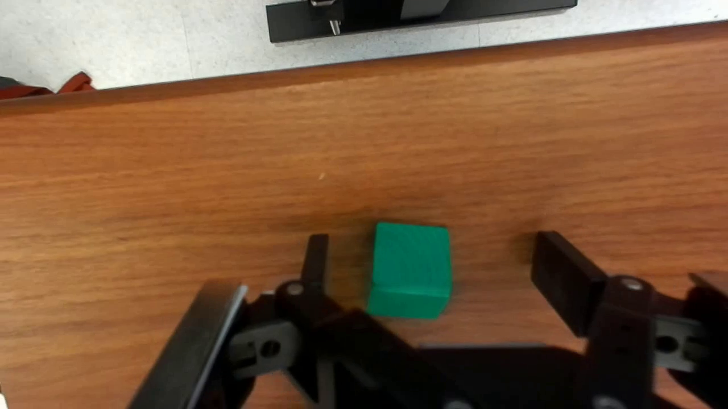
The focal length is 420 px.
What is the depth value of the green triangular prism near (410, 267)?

14.8cm.

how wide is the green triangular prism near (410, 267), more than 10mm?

Yes.

